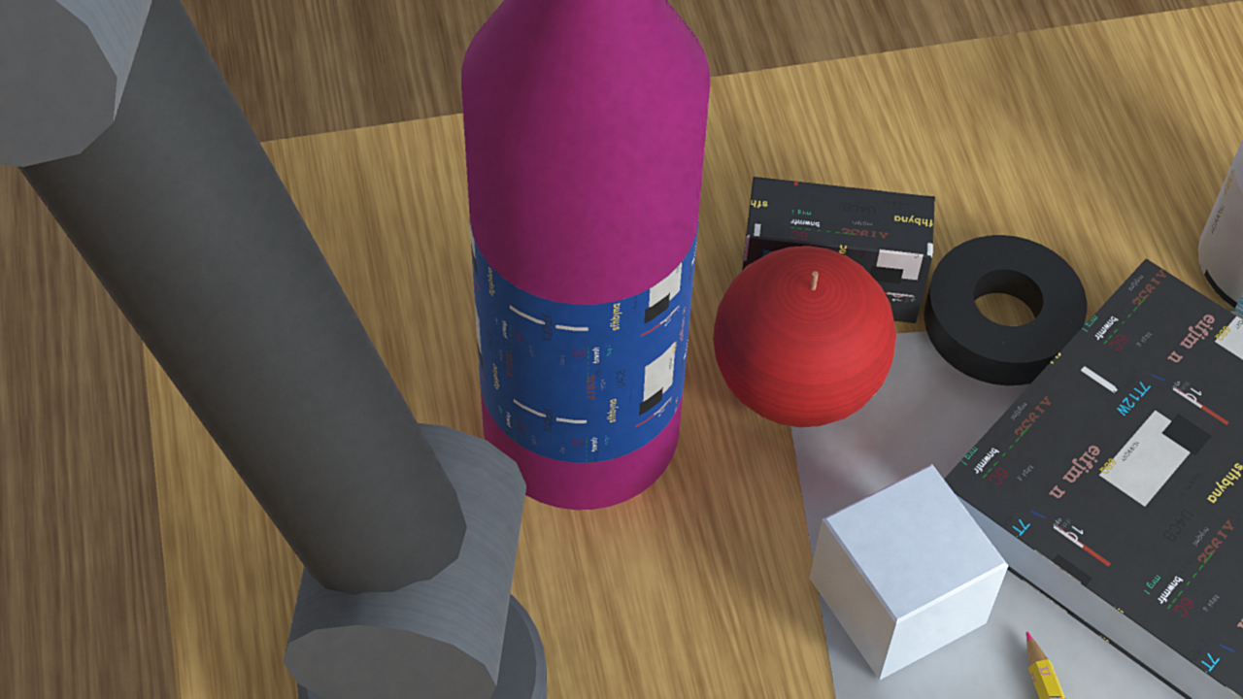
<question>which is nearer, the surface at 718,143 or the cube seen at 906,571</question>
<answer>cube seen at 906,571</answer>
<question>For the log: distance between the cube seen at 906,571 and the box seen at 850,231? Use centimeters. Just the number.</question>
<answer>17.2</answer>
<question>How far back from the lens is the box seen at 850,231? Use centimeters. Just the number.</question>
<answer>90.9</answer>
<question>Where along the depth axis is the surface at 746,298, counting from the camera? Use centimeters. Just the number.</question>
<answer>87.1</answer>
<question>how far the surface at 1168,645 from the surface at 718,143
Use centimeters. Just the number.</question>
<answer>33.4</answer>
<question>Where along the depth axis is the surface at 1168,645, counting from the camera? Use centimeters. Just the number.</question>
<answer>82.4</answer>
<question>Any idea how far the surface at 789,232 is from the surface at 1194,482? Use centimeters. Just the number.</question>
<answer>20.5</answer>
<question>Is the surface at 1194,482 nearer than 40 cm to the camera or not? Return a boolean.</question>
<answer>false</answer>
